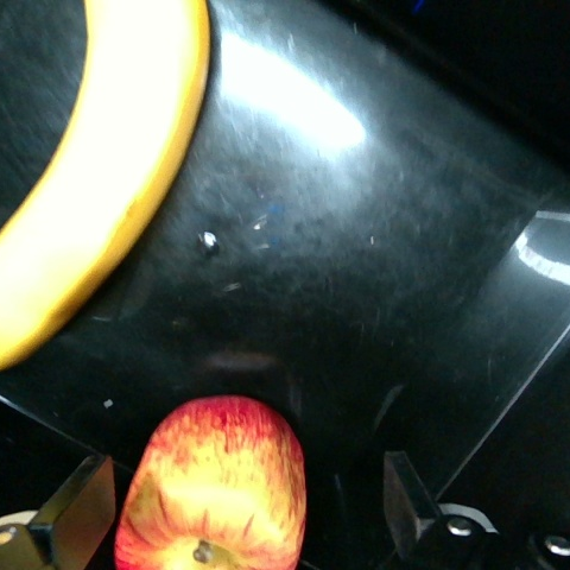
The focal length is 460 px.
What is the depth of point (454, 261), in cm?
19.5
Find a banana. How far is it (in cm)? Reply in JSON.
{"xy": [80, 220], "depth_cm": 15.5}
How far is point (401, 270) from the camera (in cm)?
19.6
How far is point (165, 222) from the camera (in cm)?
19.2
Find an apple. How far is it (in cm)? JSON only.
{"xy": [217, 492], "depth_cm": 14.8}
